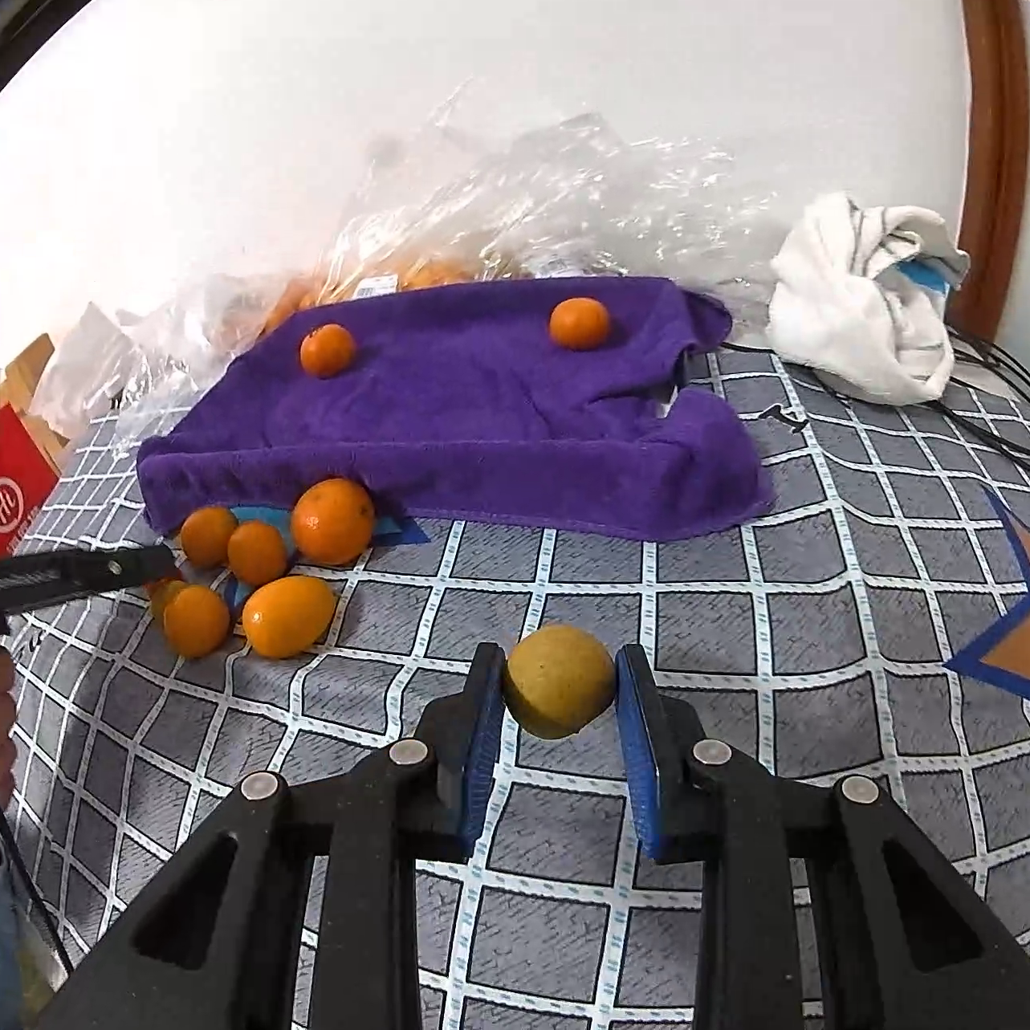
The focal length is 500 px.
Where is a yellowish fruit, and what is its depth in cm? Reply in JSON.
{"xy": [560, 681], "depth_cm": 10.8}
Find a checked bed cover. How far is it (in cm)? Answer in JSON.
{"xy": [832, 597], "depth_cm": 17.0}
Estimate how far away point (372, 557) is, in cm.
21.6
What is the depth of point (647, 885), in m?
0.114
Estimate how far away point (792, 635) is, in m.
0.164
